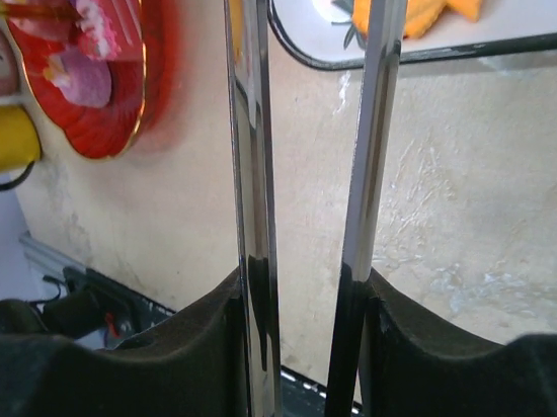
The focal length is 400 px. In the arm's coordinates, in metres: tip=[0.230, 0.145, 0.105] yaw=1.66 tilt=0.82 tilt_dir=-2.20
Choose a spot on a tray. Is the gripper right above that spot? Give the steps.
Tray: at (534, 12)
Where the gripper would land: (415, 199)
Offset right in the picture ≈ 0.045 m
Offset up in the picture ≈ 0.088 m
Picture right, in the arm's axes = (cos(yaw), sin(yaw)) = (cos(1.66), sin(1.66)) = (-0.089, 0.996)
Picture up, in the arm's axes = (-sin(yaw), cos(yaw)) = (-0.996, -0.089)
Move = offset right * picture right + offset up * picture up = 0.045 * (-0.089, 0.996) + 0.088 * (-0.996, -0.089) = (-0.092, 0.037) m
Goal = tip + move = (0.230, 0.145) + (-0.092, 0.037) = (0.138, 0.182) m
Length of the move = sqrt((-0.092)^2 + 0.037^2) = 0.099 m
Lined up (within 0.02 m)? 0.099 >= 0.02, so no
